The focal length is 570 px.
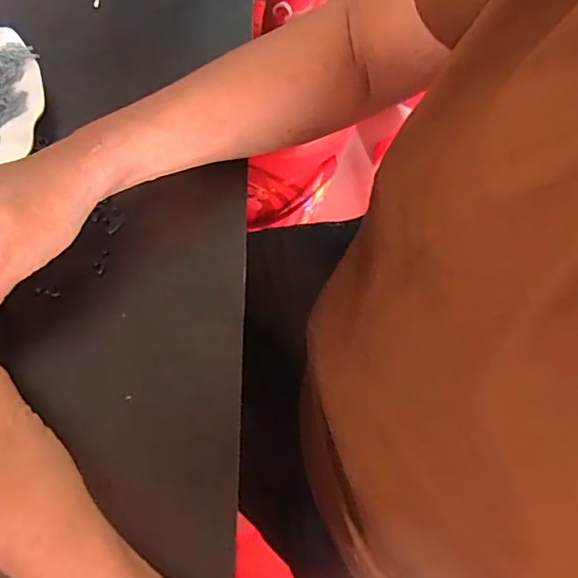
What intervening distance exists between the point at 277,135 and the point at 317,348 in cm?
14.8

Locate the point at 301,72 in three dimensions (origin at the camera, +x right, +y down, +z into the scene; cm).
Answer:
(0.6, -13.7, 35.0)

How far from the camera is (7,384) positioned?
0.277m

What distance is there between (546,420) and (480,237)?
8.5cm

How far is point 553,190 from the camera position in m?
0.240

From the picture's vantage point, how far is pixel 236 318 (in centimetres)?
35.6

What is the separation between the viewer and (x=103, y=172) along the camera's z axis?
0.968 ft

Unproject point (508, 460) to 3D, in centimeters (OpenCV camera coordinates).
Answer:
(7.6, 6.0, 24.5)

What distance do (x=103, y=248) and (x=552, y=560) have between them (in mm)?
264

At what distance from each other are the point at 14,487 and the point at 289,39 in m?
0.295

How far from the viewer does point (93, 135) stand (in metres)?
0.299

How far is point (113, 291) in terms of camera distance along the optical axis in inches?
13.72

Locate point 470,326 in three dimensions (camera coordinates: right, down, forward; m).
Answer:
(0.075, 0.013, 0.278)

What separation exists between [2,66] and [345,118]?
25.1 centimetres

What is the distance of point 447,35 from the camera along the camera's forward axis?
31.3cm

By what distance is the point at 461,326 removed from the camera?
0.284 meters

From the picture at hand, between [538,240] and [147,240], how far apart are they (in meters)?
0.219

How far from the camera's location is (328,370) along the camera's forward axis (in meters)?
0.388
